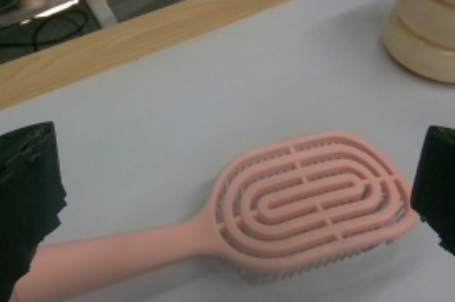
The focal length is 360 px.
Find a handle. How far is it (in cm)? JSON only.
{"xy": [77, 267], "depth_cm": 18.2}
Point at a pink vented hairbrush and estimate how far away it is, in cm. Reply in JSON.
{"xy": [309, 203], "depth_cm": 19.4}
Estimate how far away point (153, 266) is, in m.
0.19
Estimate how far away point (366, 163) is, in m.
0.21
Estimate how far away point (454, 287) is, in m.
0.19
